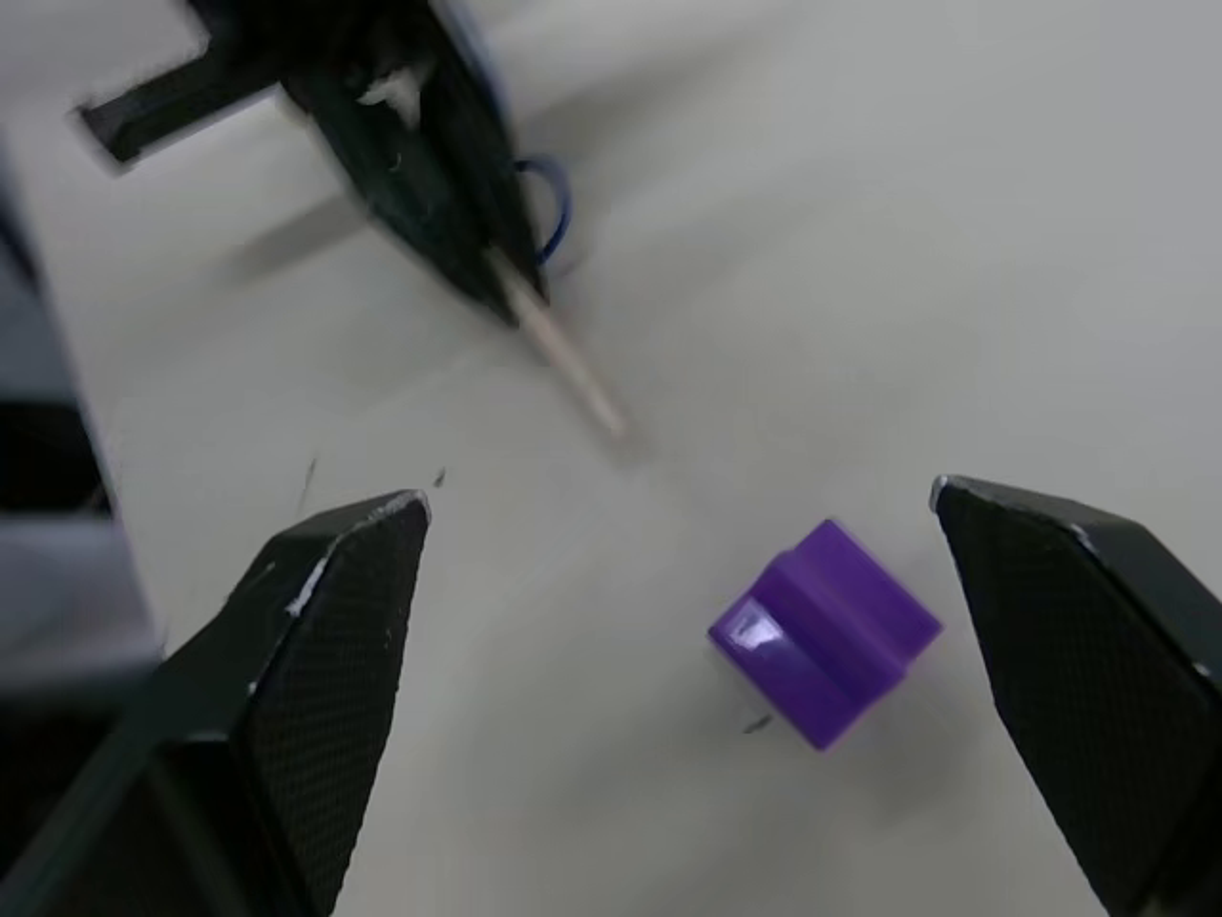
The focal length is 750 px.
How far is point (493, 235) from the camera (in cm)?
16.9
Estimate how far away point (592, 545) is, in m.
0.159
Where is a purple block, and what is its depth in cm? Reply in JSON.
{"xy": [825, 631], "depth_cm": 12.3}
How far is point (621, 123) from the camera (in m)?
0.215
